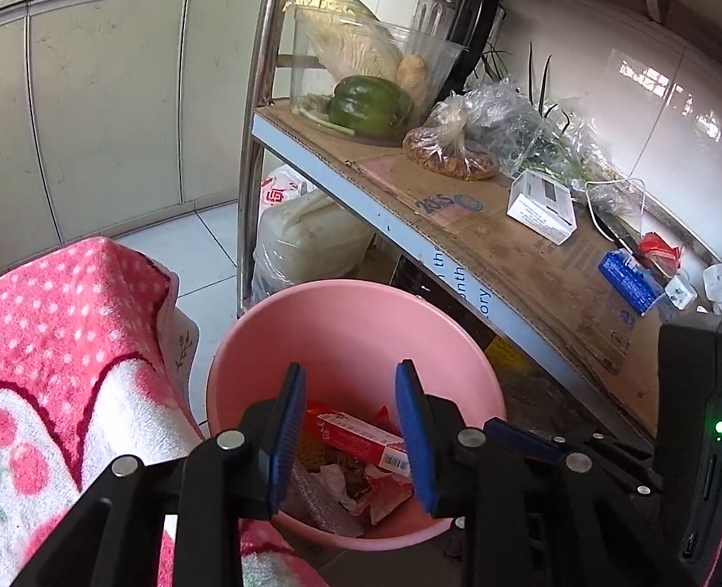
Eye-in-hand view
camera distance: the spot at (x=612, y=92) less than the spot at (x=61, y=356)? (Y/N)
N
Measured from the camera, is the spot at (x=335, y=244) farther than the spot at (x=111, y=287)? (Y/N)
Y
Of the spot at (x=219, y=464) and the spot at (x=223, y=425), which has the smaller depth?
spot at (x=219, y=464)
